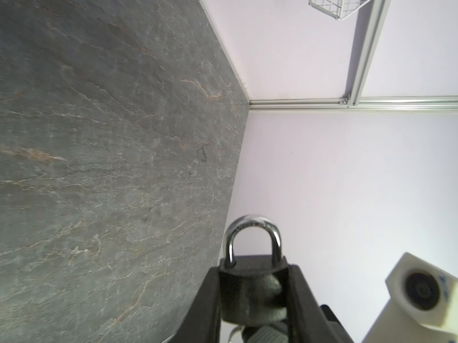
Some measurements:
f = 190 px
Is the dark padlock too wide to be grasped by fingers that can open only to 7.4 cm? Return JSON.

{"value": false}

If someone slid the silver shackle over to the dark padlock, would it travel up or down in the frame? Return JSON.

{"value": "down"}

